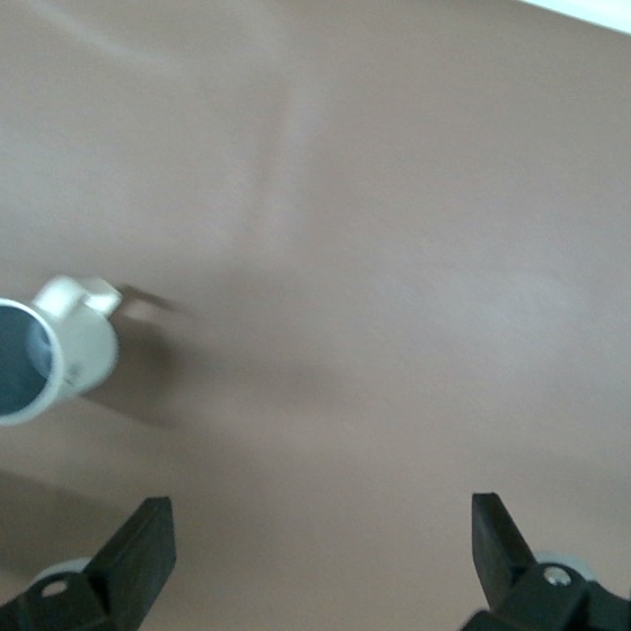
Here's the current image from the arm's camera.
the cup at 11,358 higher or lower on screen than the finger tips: Higher.
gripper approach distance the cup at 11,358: 8.6 inches.
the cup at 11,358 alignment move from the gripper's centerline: 9.8 inches left; 0.2 inches up.
